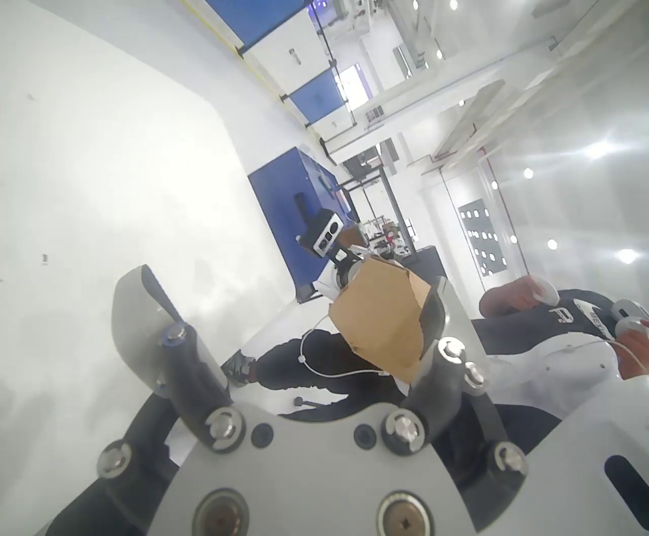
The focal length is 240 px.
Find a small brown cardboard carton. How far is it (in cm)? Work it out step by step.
Position in the image: (377, 309)
Opposite edges: (363, 357), (412, 273)
Apparent size = sqrt((412 - 363)**2 + (357 - 273)**2) = 97 px
True size ~ 8.1 cm
Depth = focal length * true size / apparent size = 240 * 8.1 / 97 = 20.0 cm
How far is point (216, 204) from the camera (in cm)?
51.9
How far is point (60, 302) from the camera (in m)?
0.224
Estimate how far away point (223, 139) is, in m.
0.648
